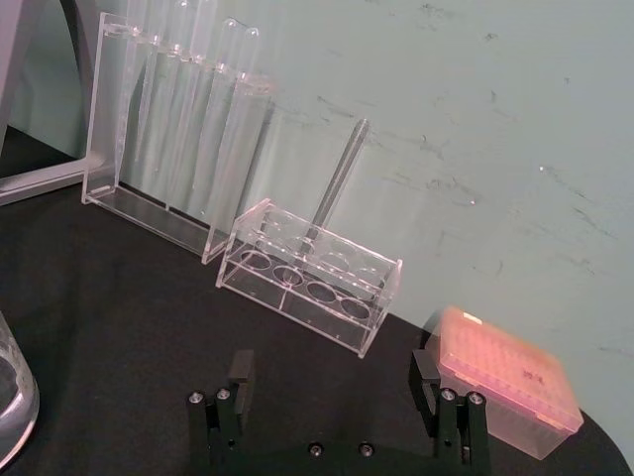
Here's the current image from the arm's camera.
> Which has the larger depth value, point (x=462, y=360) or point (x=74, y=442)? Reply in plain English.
Point (x=462, y=360) is more distant.
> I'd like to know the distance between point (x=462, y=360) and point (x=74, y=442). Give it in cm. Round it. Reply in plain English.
Somewhere around 28 cm.
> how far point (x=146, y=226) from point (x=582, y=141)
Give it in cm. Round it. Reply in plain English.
The distance is about 42 cm.
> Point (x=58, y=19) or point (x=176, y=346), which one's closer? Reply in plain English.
Point (x=176, y=346), by the look of it.
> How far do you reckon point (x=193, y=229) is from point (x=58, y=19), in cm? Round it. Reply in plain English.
It's about 28 cm.
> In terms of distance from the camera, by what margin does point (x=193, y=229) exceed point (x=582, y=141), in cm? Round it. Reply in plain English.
About 11 cm further away.
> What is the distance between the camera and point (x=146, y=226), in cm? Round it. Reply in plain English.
About 41 cm.
